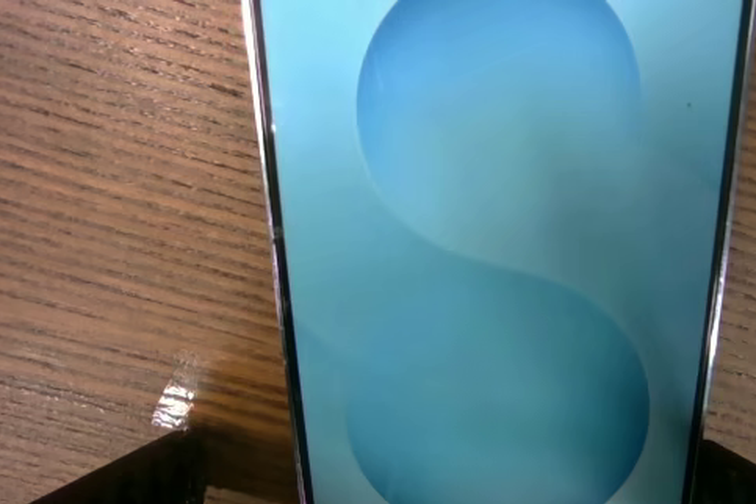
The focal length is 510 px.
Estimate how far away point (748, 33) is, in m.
0.08
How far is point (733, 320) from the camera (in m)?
0.09
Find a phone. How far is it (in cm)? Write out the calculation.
Pixel: (493, 282)
Edges: (277, 281), (722, 281)
Apparent size = 722 - 277 = 445 px
True size ≈ 7.5 cm
Depth = focal length × true size / apparent size = 510 × 7.5 / 445 = 8.6 cm
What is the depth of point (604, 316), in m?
0.09
